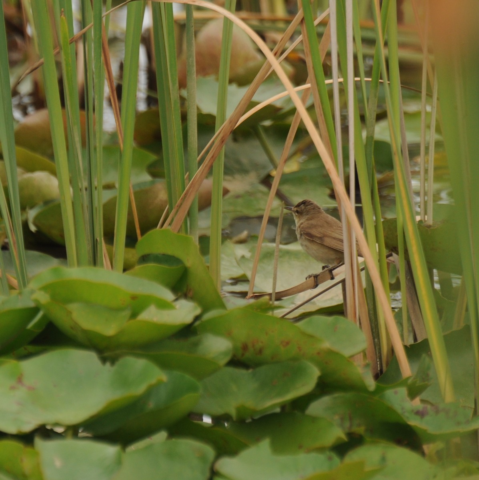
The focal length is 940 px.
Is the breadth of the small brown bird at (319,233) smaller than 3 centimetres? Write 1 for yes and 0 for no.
0

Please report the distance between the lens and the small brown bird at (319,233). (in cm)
102.6 centimetres.

